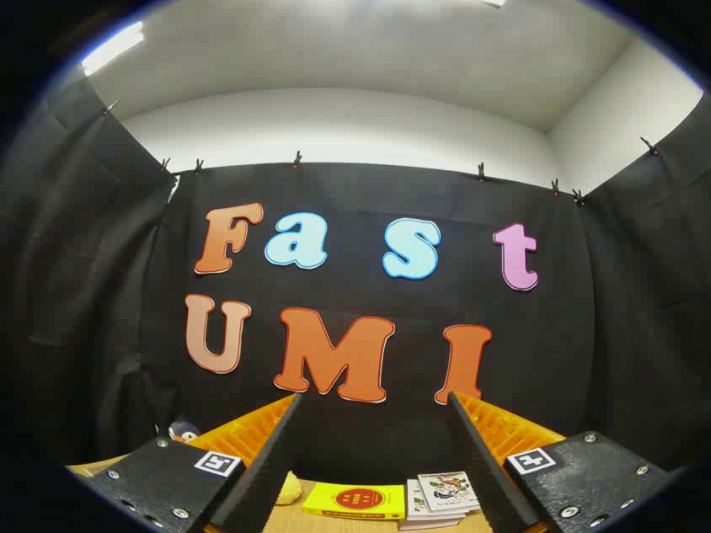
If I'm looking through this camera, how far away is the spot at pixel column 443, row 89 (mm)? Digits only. 1797
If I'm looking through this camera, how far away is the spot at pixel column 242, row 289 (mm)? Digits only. 944
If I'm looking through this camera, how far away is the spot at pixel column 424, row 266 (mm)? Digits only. 888
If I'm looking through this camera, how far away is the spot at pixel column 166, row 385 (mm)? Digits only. 873
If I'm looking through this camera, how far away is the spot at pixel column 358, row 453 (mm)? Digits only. 683
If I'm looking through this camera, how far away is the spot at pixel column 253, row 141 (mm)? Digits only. 1733
